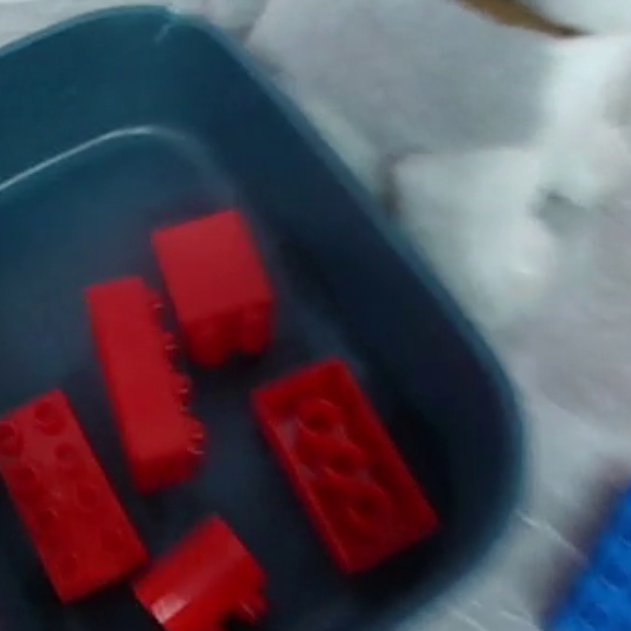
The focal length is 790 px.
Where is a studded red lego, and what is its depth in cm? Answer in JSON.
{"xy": [216, 279], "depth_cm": 26.0}
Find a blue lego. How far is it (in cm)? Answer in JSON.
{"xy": [602, 620], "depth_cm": 23.2}
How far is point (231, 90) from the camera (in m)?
0.279
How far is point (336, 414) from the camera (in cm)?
25.3
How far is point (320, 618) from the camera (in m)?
0.243
